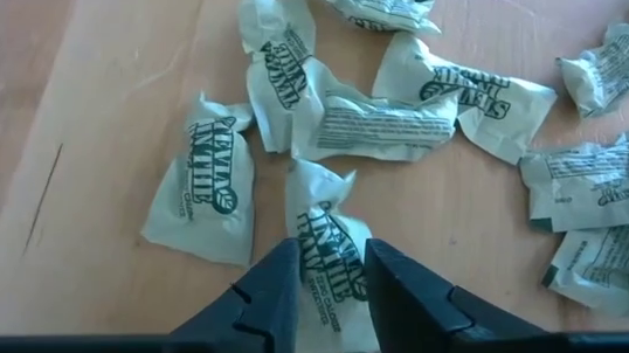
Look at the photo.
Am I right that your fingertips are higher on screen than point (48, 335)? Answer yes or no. Yes
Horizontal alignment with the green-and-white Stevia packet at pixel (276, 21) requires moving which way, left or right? left
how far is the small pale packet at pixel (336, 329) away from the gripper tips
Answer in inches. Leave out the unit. 0.8
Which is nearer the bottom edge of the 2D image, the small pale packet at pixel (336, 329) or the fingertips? The small pale packet at pixel (336, 329)
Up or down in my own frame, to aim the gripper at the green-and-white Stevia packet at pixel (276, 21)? up
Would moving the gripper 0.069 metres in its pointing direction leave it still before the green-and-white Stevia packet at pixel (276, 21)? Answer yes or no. No
